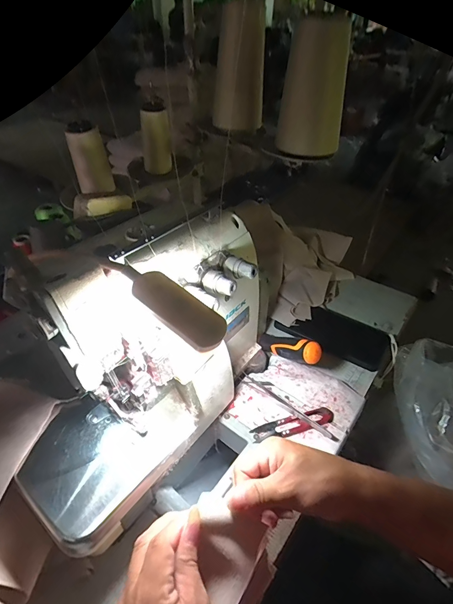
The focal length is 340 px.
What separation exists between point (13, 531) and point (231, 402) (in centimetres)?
25.2

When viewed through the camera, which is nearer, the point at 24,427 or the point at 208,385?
the point at 24,427

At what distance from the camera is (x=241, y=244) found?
1.279 ft

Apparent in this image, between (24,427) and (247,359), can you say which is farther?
(247,359)

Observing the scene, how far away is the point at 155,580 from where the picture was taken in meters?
0.219

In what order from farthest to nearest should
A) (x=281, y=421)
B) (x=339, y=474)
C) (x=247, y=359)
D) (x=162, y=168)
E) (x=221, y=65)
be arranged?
(x=162, y=168), (x=221, y=65), (x=247, y=359), (x=281, y=421), (x=339, y=474)

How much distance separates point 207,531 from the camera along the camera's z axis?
26.4 centimetres

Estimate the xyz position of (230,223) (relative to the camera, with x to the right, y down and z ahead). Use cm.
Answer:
(0.4, -8.6, 37.2)

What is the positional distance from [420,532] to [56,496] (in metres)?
0.282

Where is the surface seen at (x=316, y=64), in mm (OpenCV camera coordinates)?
(120, -317, 455)

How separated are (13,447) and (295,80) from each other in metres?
0.554

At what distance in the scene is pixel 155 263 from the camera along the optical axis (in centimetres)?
31.0

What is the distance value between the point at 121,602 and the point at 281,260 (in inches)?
19.24

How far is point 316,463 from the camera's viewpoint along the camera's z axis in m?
0.277

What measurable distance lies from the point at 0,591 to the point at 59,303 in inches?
8.62

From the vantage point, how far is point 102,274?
26.7 centimetres

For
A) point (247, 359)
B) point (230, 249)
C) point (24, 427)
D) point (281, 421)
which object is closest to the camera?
point (24, 427)

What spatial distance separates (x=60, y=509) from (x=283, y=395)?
28.7 cm

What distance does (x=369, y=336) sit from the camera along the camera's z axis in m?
0.542

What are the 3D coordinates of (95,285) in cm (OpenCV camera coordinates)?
(-10.1, -1.3, 26.4)

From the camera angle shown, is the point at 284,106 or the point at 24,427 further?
the point at 284,106

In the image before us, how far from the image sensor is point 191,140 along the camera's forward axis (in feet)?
2.232

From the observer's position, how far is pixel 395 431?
558 millimetres
